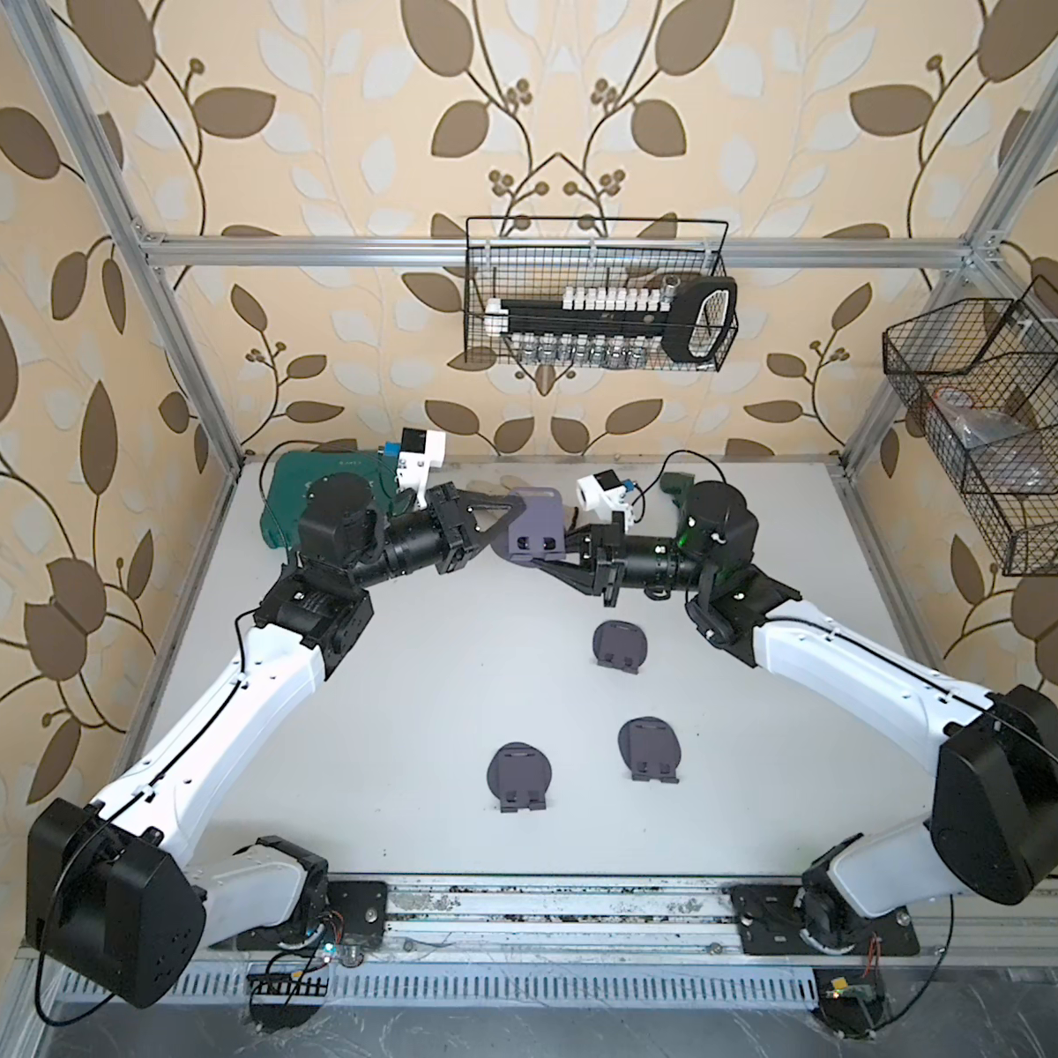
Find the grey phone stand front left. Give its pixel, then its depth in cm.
(518, 775), 85.5 cm
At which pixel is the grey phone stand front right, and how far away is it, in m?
(648, 746), 0.880 m
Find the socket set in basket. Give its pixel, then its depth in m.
(689, 318), 0.847 m
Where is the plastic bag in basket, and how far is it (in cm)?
(1006, 453), 71.3 cm
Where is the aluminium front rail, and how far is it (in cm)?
(420, 923), 76.9 cm
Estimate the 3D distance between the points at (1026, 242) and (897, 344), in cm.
22.4
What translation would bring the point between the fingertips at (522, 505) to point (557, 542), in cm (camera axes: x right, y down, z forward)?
3.7, 3.9, -0.3
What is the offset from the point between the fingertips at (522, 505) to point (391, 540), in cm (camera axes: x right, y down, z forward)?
-12.5, 3.5, -6.8
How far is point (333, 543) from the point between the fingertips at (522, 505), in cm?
21.7
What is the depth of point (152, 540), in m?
1.012
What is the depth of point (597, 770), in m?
0.863
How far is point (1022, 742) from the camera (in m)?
0.436
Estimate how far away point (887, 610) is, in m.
1.026
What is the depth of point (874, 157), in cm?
84.4
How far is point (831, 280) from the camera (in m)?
0.978
